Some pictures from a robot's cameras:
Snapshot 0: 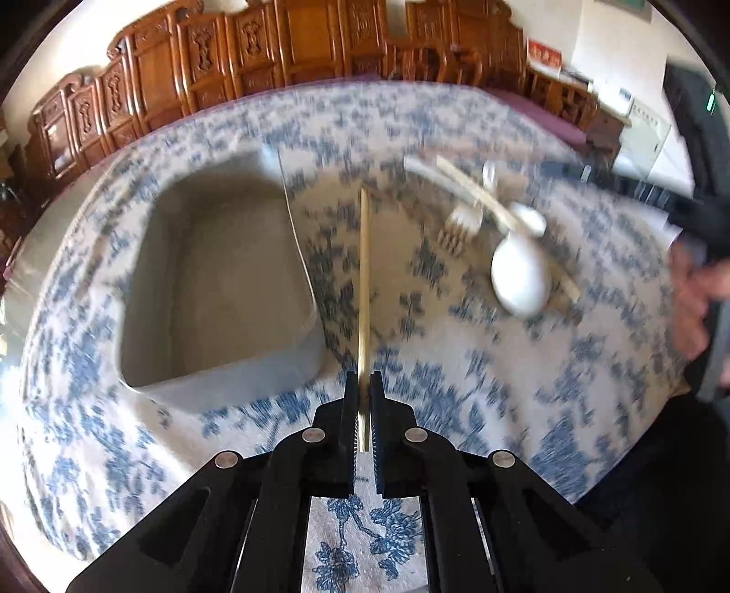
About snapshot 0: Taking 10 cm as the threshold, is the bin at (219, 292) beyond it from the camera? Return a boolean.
True
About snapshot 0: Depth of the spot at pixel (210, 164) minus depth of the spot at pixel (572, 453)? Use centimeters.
Around 7.9 cm.
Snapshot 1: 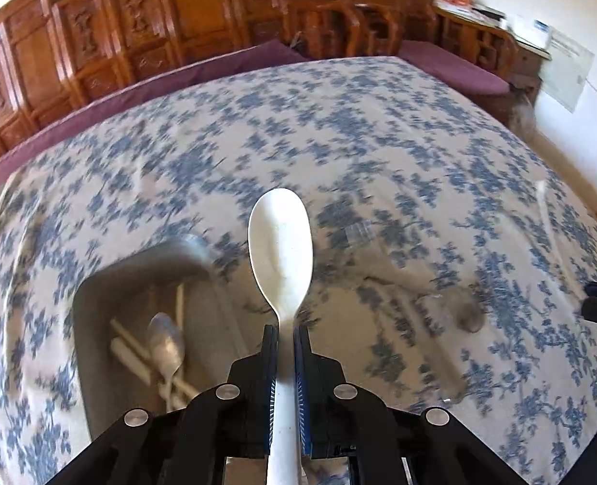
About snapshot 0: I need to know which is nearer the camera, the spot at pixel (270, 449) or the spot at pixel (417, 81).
The spot at pixel (270, 449).
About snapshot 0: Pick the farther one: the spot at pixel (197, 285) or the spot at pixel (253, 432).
The spot at pixel (197, 285).
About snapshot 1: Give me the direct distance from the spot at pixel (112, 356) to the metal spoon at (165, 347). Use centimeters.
Around 6.9 cm.
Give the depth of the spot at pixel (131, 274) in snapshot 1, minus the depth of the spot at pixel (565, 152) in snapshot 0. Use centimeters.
-16.1 cm.
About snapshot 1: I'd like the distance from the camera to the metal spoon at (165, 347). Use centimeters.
Around 18.9 cm.
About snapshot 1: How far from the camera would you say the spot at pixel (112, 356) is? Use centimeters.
Around 20.5 cm.
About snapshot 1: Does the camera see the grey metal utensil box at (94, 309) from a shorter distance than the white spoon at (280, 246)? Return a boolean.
False
